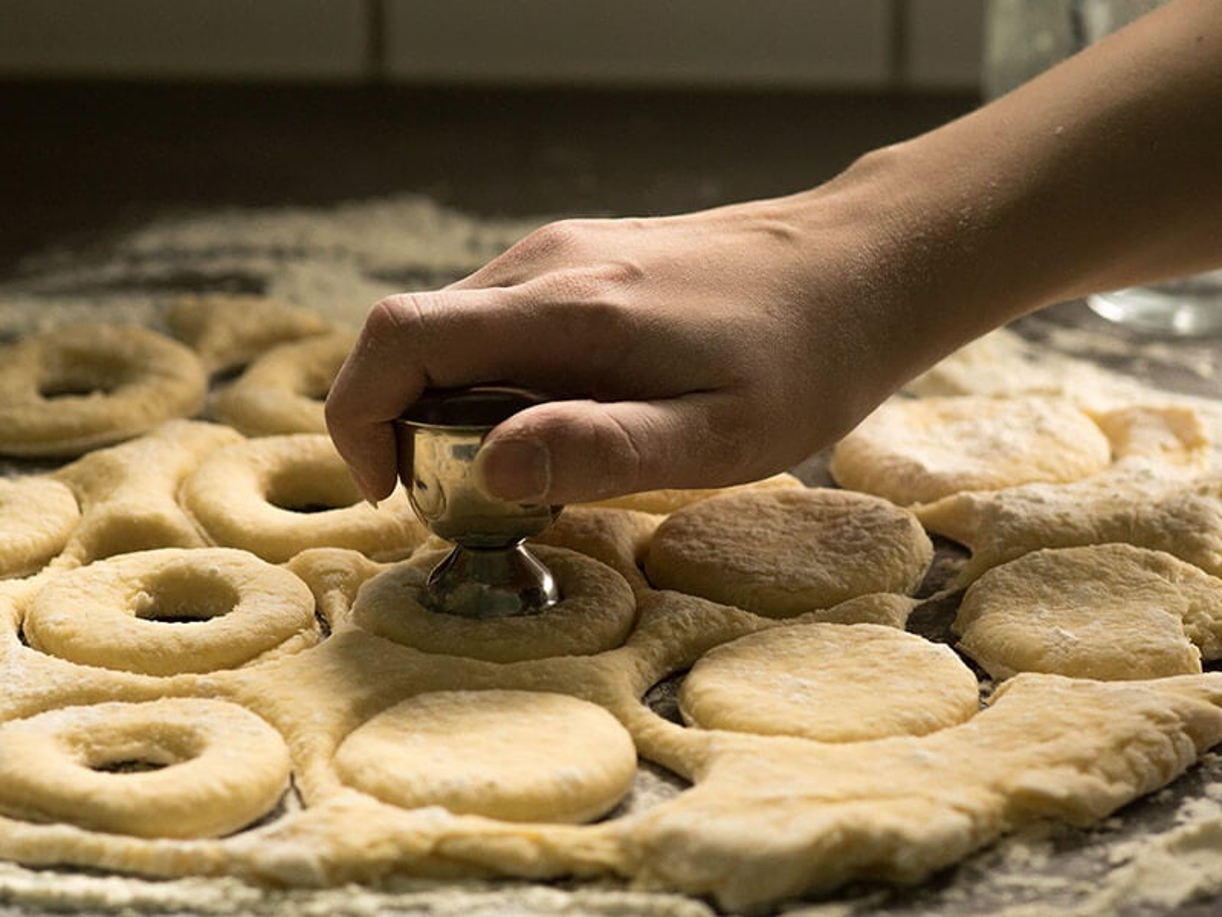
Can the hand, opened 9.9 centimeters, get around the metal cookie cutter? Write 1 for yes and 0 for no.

1

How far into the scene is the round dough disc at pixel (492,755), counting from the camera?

69 centimeters

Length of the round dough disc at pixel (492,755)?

8 centimeters

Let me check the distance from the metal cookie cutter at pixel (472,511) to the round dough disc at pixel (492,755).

8 centimeters

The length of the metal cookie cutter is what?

7 centimeters

